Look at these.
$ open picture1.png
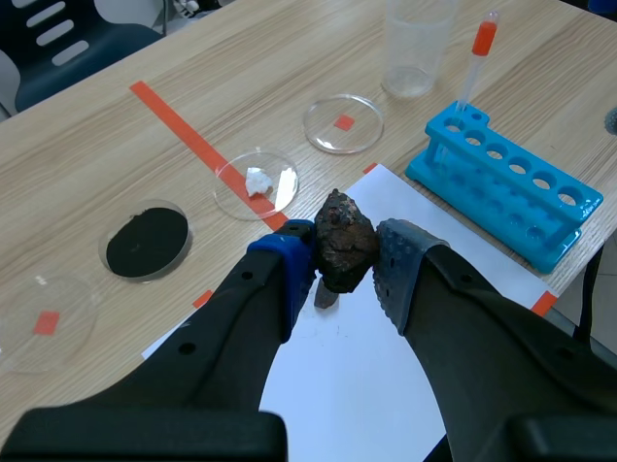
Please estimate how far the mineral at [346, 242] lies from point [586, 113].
44.4 centimeters

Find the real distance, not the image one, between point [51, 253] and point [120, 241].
7.0 centimeters

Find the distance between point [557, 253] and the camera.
31.9 centimeters

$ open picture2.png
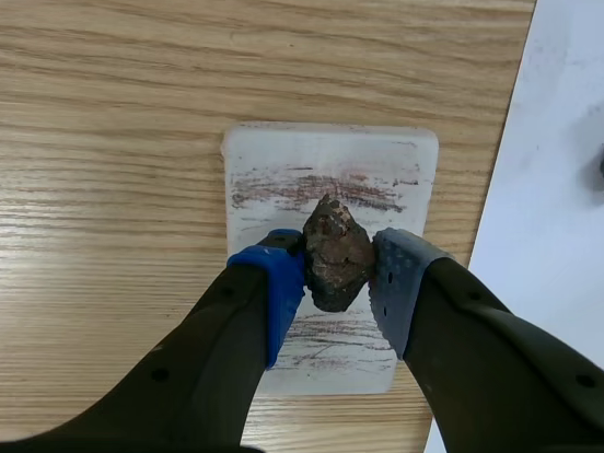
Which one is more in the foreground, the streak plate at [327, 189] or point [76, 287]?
the streak plate at [327, 189]

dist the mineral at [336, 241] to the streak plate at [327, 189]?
1.7 centimeters

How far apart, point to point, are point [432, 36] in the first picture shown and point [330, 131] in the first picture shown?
14.1 centimeters

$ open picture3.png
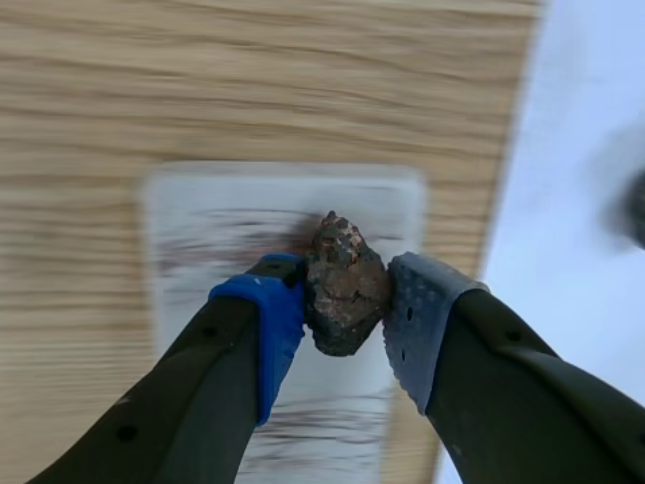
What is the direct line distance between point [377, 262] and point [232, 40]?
6.5 centimeters

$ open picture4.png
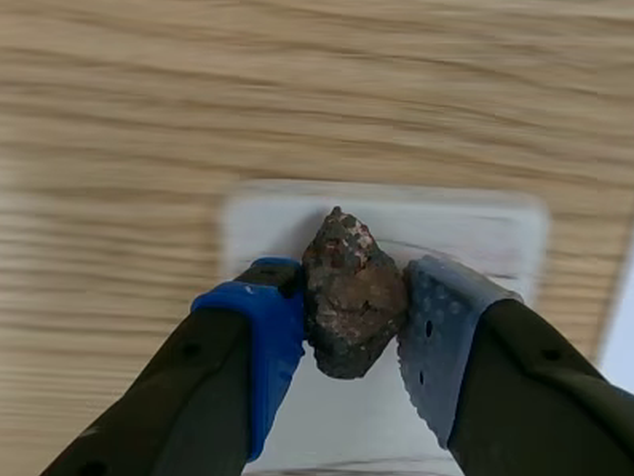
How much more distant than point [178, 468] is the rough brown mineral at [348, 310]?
5.2 centimeters

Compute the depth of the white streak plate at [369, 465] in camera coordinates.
14.3 centimeters

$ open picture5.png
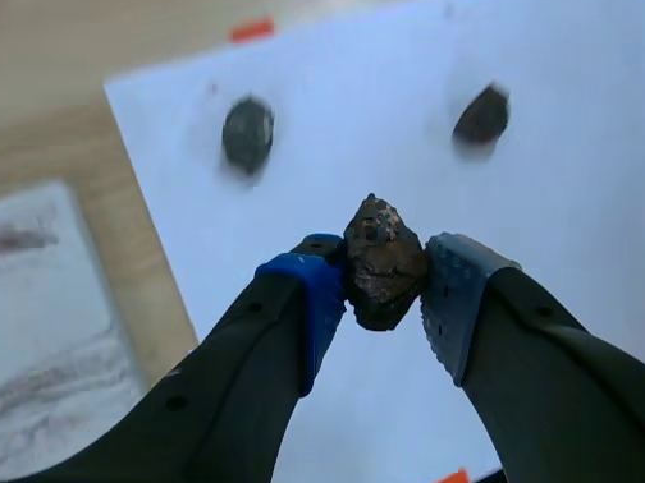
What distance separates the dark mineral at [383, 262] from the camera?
13.4 centimeters

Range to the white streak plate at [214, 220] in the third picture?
11.6 centimeters

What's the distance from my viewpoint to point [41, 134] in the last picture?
19.9 centimeters

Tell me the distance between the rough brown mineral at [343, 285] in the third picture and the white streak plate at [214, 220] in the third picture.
3.9 centimeters

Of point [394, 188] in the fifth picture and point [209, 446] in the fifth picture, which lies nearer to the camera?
point [209, 446] in the fifth picture

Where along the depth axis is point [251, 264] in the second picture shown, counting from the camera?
11.6 centimeters

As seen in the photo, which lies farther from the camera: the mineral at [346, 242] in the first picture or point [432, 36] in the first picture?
point [432, 36] in the first picture

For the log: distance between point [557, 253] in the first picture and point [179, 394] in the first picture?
34.4 centimeters

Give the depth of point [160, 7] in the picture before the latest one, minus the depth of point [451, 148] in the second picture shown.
-2.3 centimeters

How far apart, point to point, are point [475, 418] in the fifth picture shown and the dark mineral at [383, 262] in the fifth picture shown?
10.3 centimeters

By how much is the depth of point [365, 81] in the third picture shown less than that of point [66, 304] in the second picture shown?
3.3 centimeters

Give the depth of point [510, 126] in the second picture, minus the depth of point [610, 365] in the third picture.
-3.2 centimeters

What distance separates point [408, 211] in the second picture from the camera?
13.1 centimeters

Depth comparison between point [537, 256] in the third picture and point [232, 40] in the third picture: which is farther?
point [537, 256] in the third picture

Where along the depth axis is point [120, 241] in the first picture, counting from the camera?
37.2 centimeters

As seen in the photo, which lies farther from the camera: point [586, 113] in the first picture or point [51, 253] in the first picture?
point [586, 113] in the first picture

